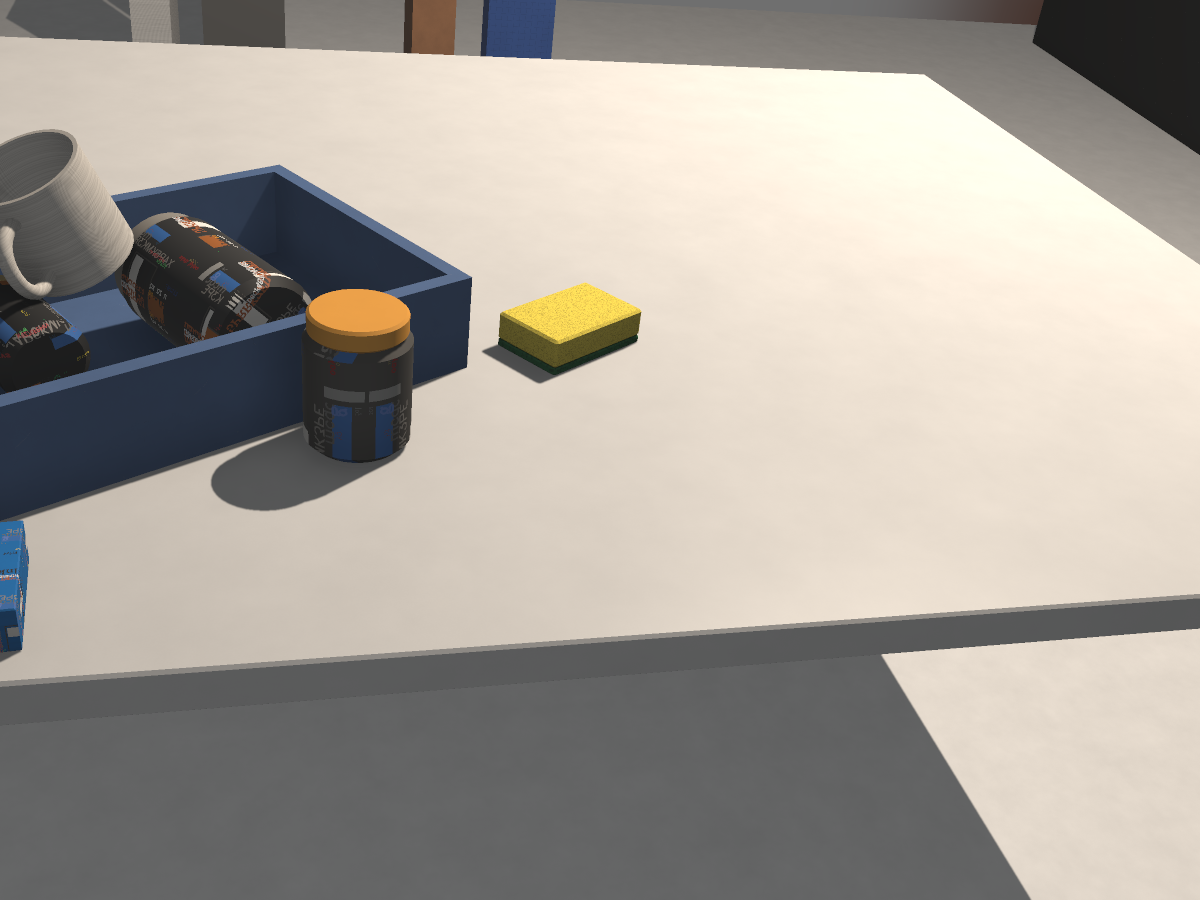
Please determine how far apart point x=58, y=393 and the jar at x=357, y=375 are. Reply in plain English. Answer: I get 6.9 in.
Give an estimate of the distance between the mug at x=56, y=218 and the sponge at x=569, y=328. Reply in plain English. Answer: Somewhere around 14.5 in.
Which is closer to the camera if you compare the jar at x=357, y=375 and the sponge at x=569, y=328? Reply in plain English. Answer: The jar, it seems.
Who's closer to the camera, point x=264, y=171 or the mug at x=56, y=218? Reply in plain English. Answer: The mug at x=56, y=218, by the look of it.
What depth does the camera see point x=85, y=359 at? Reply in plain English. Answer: 34.5 in.
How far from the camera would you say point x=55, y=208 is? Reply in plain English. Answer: Close to 33.7 in.
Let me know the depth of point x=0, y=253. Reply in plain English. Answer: 32.9 in, roughly.
